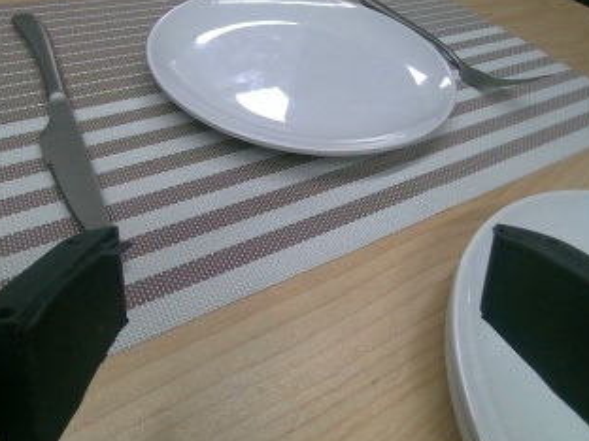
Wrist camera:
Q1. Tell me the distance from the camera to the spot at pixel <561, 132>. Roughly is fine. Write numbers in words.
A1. two hundred ninety-two millimetres

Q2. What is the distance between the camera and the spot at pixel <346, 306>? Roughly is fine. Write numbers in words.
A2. one hundred seventy-four millimetres

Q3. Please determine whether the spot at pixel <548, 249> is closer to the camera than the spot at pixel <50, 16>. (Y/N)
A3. Y

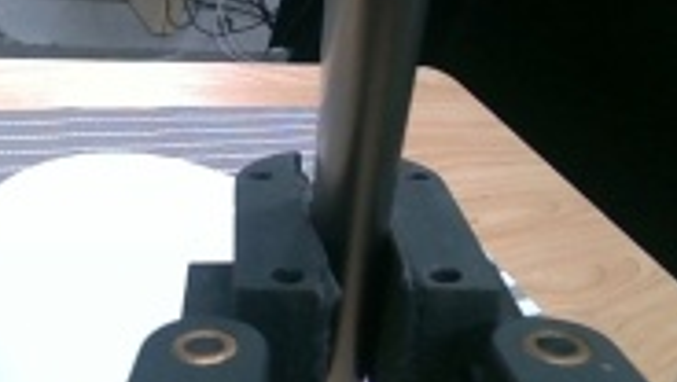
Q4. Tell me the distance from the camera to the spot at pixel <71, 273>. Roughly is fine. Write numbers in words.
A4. three hundred forty-eight millimetres

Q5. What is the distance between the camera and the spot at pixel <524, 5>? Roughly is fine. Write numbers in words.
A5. one thousand five hundred forty-seven millimetres

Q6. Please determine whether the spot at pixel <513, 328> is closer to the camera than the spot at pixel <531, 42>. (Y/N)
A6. Y

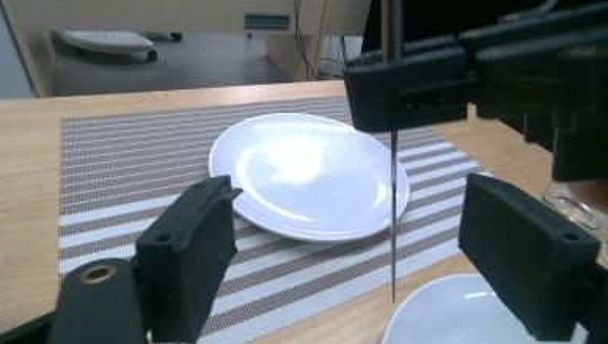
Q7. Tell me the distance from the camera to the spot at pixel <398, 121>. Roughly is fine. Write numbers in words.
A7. one hundred nineteen millimetres

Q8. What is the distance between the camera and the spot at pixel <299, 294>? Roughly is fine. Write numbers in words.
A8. two hundred forty-nine millimetres

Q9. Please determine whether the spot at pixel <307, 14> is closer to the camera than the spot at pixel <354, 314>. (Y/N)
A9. N

